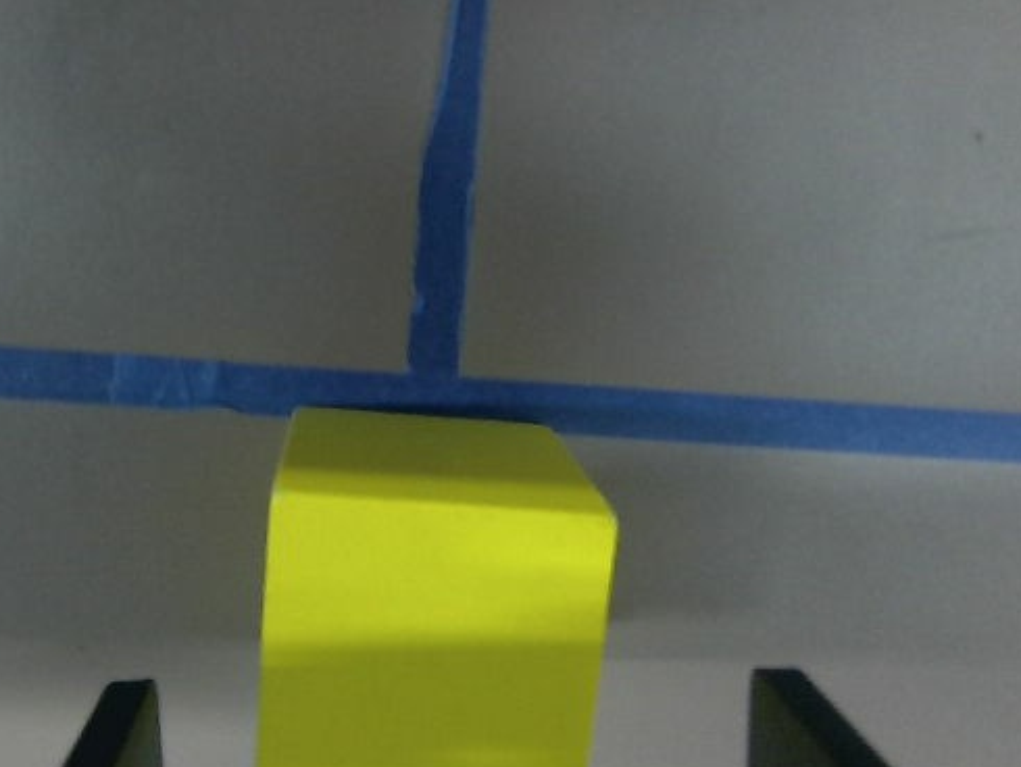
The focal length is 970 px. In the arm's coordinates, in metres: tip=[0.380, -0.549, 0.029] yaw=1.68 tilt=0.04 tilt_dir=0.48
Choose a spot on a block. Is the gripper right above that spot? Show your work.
Block: pixel (430, 617)
Spot straight below the gripper: (447, 696)
Error right in the image ~ -0.004 m
Error up in the image ~ 0.022 m
Image right, in the arm's axes = (cos(yaw), sin(yaw)) = (cos(1.68), sin(1.68)) = (-0.109, 0.994)
Image up, in the arm's axes = (-sin(yaw), cos(yaw)) = (-0.994, -0.109)
Move = error right * image right + error up * image up = -0.004 * (-0.109, 0.994) + 0.022 * (-0.994, -0.109) = (-0.021, -0.006) m
Target = tip + move = (0.380, -0.549) + (-0.021, -0.006) = (0.359, -0.555) m
Distance to move = sqrt((-0.021)**2 + (-0.006)**2) = 0.022 m
Lined up (within 0.02 m)? 0.022 >= 0.02, so no
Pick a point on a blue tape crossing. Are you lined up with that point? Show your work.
Blue tape crossing: pixel (442, 384)
Spot straight below the gripper: (447, 696)
Error right in the image ~ 0.003 m
Error up in the image ~ 0.046 m
Image right, in the arm's axes = (cos(yaw), sin(yaw)) = (cos(1.68), sin(1.68)) = (-0.109, 0.994)
Image up, in the arm's axes = (-sin(yaw), cos(yaw)) = (-0.994, -0.109)
Move = error right * image right + error up * image up = 0.003 * (-0.109, 0.994) + 0.046 * (-0.994, -0.109) = (-0.046, -0.002) m
Target = tip + move = (0.380, -0.549) + (-0.046, -0.002) = (0.334, -0.551) m
Distance to move = sqrt((-0.046)**2 + (-0.002)**2) = 0.046 m
Lined up (within 0.02 m)? 0.046 >= 0.02, so no
